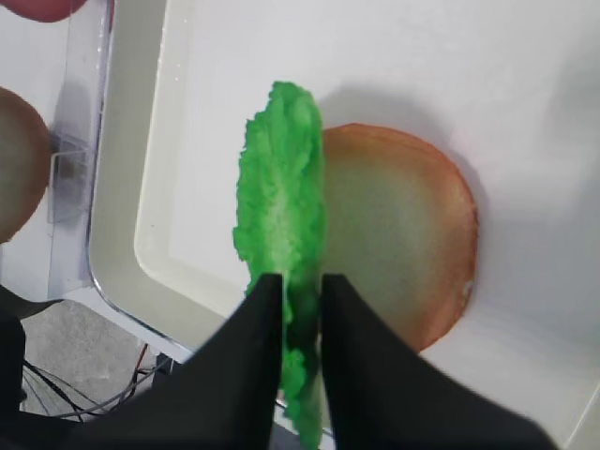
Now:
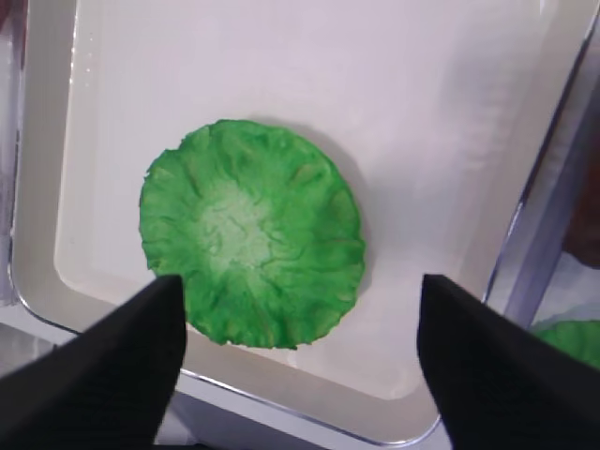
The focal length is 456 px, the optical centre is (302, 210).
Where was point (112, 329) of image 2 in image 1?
on the gripper
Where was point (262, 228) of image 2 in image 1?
moved
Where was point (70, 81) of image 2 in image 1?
[162, 45]
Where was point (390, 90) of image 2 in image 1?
[564, 53]
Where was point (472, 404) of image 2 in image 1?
on the gripper
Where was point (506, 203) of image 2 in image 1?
out of view
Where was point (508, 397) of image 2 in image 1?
on the gripper
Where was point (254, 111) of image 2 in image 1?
[368, 81]
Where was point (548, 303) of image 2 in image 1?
out of view
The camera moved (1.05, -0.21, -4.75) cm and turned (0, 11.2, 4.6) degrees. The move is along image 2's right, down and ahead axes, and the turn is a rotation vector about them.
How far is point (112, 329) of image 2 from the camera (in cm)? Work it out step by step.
Same point in image 1: it moves with the camera, so can't triangulate
Depth ≈ 8.8 cm
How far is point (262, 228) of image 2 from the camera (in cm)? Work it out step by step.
Same point in image 1: it moved, so can't triangulate
Depth ≈ 22.5 cm
